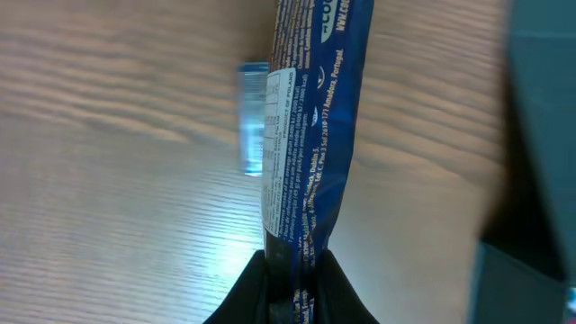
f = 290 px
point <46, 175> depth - 22 cm.
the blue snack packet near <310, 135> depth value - 7 cm.
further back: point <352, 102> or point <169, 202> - Point <169, 202>.
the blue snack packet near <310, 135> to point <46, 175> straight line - 24 cm.
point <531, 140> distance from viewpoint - 20 cm.
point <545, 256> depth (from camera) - 20 cm.
